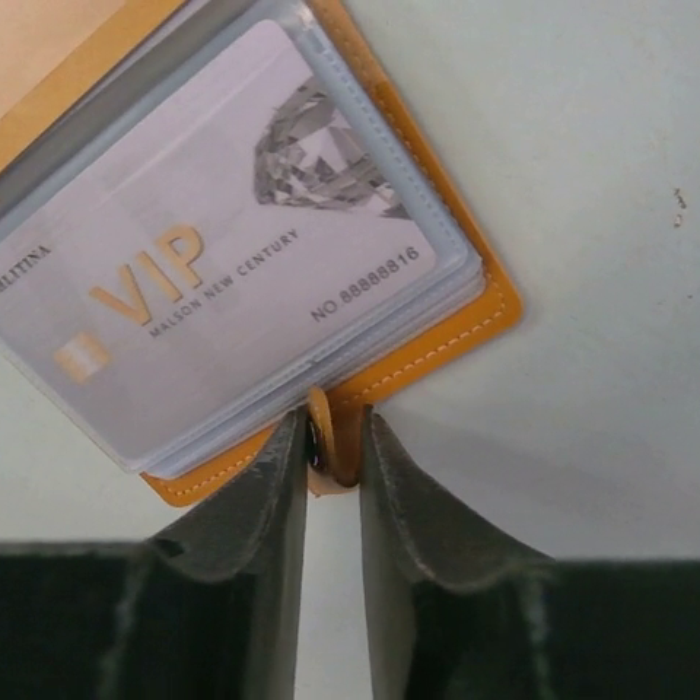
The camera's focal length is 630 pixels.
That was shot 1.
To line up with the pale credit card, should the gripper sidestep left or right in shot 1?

left

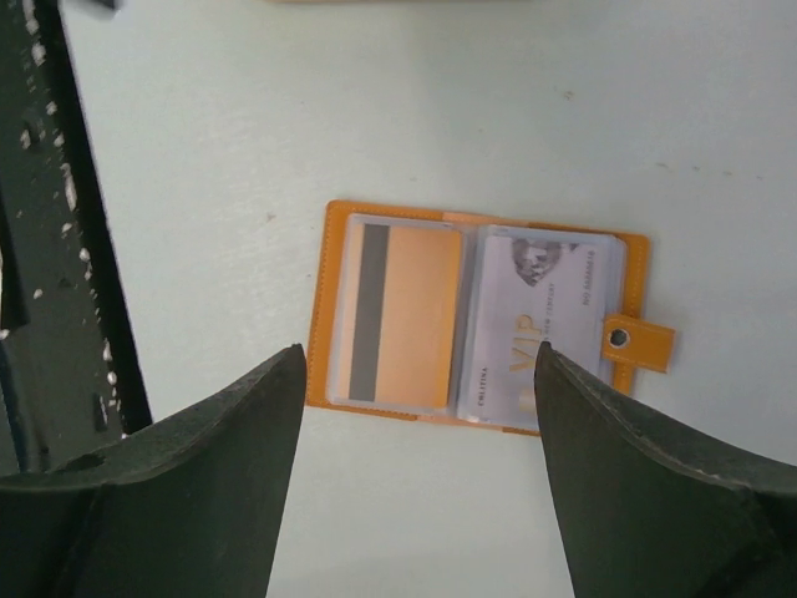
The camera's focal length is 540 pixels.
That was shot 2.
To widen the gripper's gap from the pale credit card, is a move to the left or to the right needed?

left

